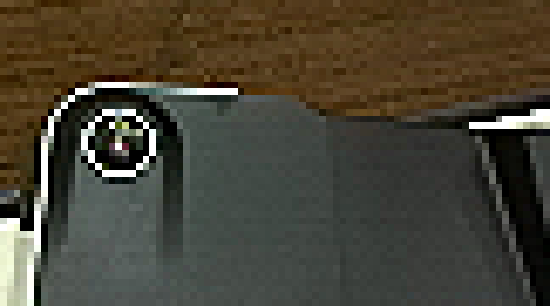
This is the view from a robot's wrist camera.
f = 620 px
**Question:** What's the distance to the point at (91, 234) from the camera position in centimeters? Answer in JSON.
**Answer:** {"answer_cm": 41.9}

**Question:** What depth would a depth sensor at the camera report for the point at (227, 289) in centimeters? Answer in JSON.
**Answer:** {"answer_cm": 44.1}

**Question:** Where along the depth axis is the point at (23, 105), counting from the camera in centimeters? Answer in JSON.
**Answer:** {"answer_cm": 70.1}

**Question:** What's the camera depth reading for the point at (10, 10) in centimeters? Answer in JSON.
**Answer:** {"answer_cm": 72.3}

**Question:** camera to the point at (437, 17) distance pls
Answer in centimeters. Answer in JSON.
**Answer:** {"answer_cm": 90.6}

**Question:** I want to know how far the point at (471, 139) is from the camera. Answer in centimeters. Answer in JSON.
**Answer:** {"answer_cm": 58.9}

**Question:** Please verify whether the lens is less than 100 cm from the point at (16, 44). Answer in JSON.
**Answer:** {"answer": true}

